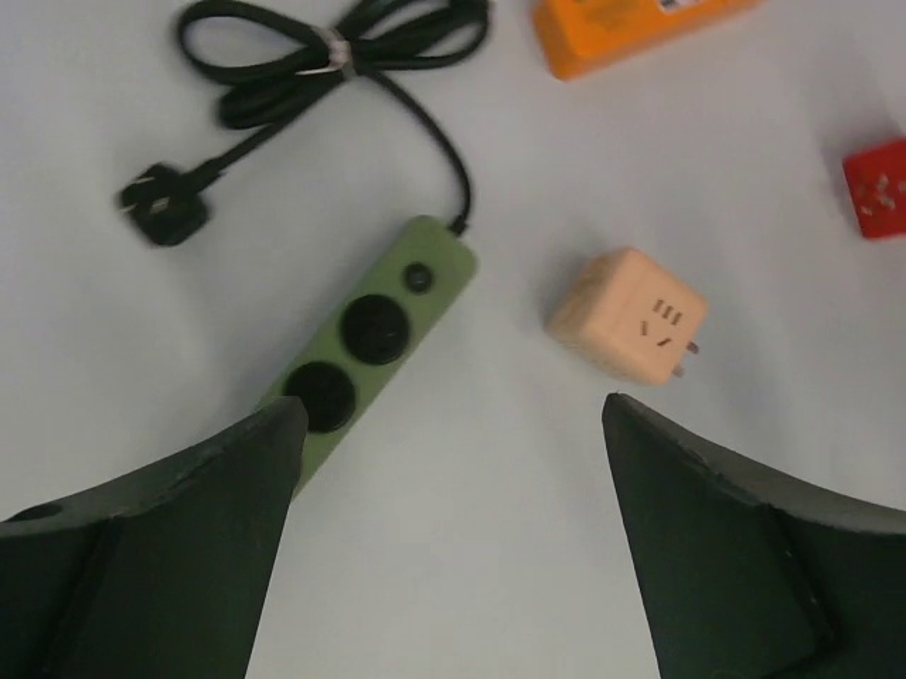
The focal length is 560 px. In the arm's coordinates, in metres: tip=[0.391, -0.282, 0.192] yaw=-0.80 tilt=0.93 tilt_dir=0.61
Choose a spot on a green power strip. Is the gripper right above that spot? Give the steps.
Green power strip: pixel (375, 328)
Spot straight below the gripper: (393, 378)
Offset right in the picture ≈ -0.010 m
Offset up in the picture ≈ 0.026 m
Picture right, in the arm's axes = (cos(yaw), sin(yaw)) = (cos(-0.80), sin(-0.80)) = (0.697, -0.717)
Picture up, in the arm's axes = (-sin(yaw), cos(yaw)) = (0.717, 0.697)
Move = offset right * picture right + offset up * picture up = -0.010 * (0.697, -0.717) + 0.026 * (0.717, 0.697) = (0.012, 0.025) m
Target = tip + move = (0.391, -0.282) + (0.012, 0.025) = (0.403, -0.257) m
Distance to move = sqrt(0.012^2 + 0.025^2) = 0.028 m
Lined up (within 0.02 m)? 0.028 >= 0.02, so no
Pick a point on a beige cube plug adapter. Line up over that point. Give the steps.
Beige cube plug adapter: pixel (630, 317)
Spot straight below the gripper: (393, 378)
Offset right in the picture ≈ 0.121 m
Offset up in the picture ≈ 0.030 m
Picture right, in the arm's axes = (cos(yaw), sin(yaw)) = (cos(-0.80), sin(-0.80)) = (0.697, -0.717)
Picture up, in the arm's axes = (-sin(yaw), cos(yaw)) = (0.717, 0.697)
Move = offset right * picture right + offset up * picture up = 0.121 * (0.697, -0.717) + 0.030 * (0.717, 0.697) = (0.106, -0.066) m
Target = tip + move = (0.391, -0.282) + (0.106, -0.066) = (0.497, -0.348) m
Distance to move = sqrt(0.106^2 + (-0.066)^2) = 0.125 m
Lined up before moving (within 0.02 m)? 0.125 >= 0.02, so no
